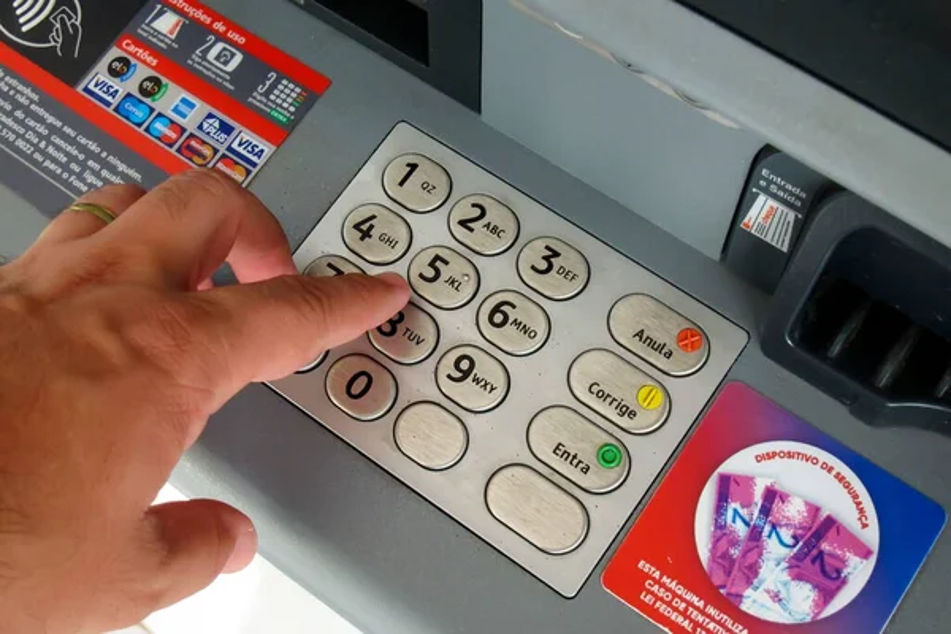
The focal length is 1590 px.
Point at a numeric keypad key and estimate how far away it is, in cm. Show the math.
Location: (473, 379)
Endpoints: (439, 360), (504, 397)
Size in the image = sqrt((504 - 439)^2 + (397 - 360)^2) = 75 px
Actual size: about 2.2 cm
Distance = focal length * actual size / size in the image = 1590 * 2.2 / 75 = 46.6 cm
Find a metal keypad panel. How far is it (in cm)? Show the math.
Location: (506, 357)
Endpoints: (344, 190), (639, 500)
Size in the image = sqrt((639 - 344)^2 + (500 - 190)^2) = 428 px
Actual size: about 12.7 cm
Distance = focal length * actual size / size in the image = 1590 * 12.7 / 428 = 47.2 cm
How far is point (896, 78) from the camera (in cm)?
37.1
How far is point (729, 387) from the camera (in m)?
0.47
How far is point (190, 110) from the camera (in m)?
0.51
